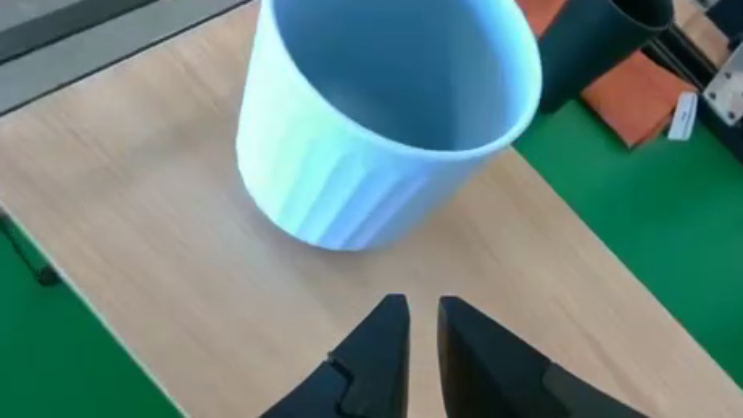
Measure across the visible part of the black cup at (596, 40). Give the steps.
Real span ~ 6.6 cm
Edges: (567, 0), (614, 64)
Apparent span = sqrt((614 - 567)**2 + (64 - 0)**2) = 79 px
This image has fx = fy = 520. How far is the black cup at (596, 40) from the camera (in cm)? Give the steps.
Distance = focal length * real span / apparent span = 520 * 6.6 / 79 = 43.4 cm
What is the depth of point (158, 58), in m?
0.23
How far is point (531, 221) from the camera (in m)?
0.27
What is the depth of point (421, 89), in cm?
19.9
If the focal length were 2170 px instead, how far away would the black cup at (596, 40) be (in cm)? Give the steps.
Distance = focal length * real span / apparent span = 2170 * 6.6 / 79 = 181.3 cm
